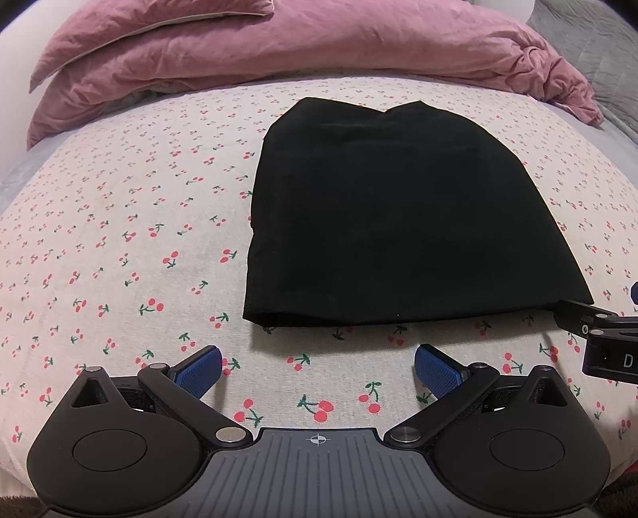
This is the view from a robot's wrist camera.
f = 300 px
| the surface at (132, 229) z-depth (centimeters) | 23.6 |
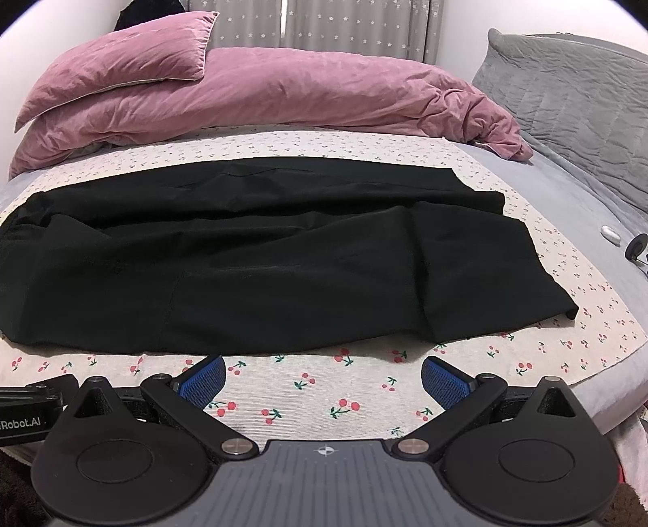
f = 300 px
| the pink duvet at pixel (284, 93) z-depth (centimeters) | 62.2 |
